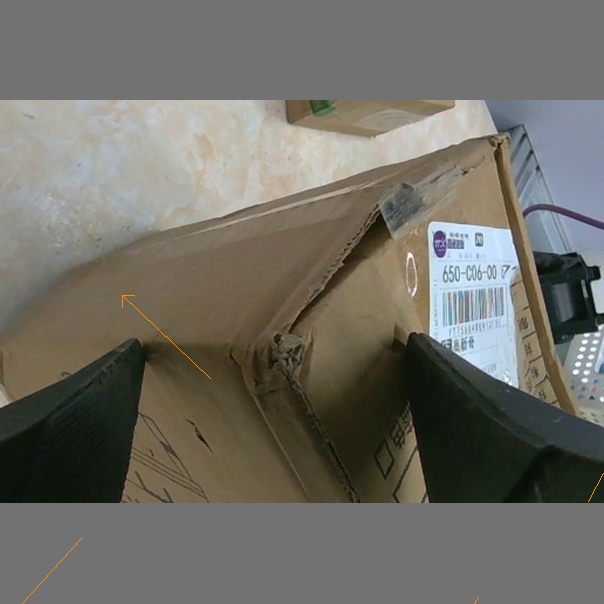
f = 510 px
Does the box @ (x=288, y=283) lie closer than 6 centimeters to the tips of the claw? yes
